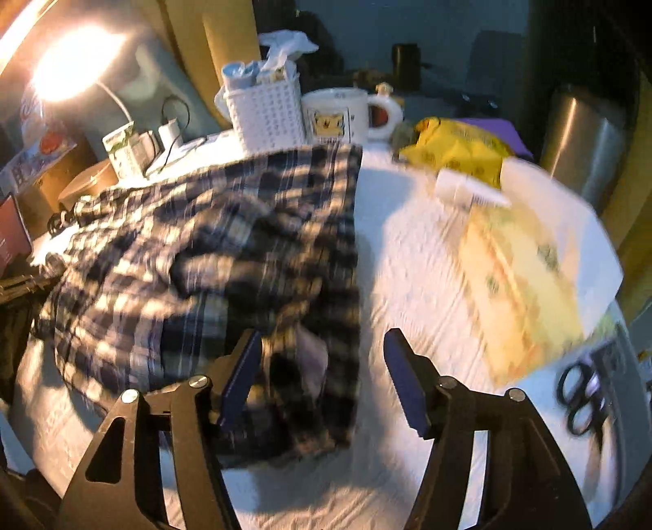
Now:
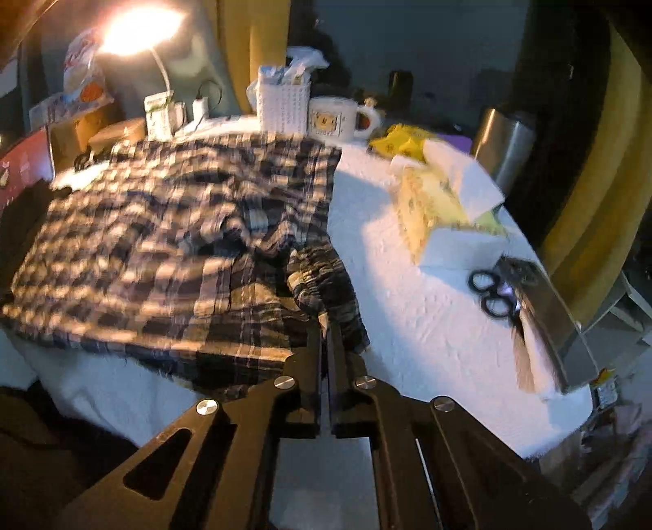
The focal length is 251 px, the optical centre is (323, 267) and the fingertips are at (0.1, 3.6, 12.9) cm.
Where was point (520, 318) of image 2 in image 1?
[603, 426]
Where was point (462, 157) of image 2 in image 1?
[568, 200]
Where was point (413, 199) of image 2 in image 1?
[497, 279]
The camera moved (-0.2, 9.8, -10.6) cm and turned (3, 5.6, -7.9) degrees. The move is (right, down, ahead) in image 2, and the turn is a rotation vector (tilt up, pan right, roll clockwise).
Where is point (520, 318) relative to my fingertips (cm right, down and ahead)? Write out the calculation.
Same point in image 1: (603, 426)
Lens distortion: too large to triangulate
Estimated depth ≈ 17.5 cm
Right of the camera ≈ 18.2 cm
Down from the camera ≈ 4.7 cm
From the fingertips = (right, down, depth) - fingertips = (18.2, 4.7, 17.5) - (0.1, 3.6, 12.9) = (18.1, 1.1, 4.6) cm
If I closed now, would that point be between the fingertips? no
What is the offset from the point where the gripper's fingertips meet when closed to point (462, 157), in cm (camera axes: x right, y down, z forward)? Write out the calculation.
Same point in image 1: (568, 200)
Lens distortion: too large to triangulate
Estimated depth ≈ 20.5 cm
Right of the camera ≈ 13.9 cm
Down from the camera ≈ -10.9 cm
From the fingertips = (right, down, depth) - fingertips = (13.9, -10.9, 20.5) - (0.1, 3.6, 12.9) = (13.8, -14.5, 7.6) cm
If I closed now, would that point be between the fingertips? no
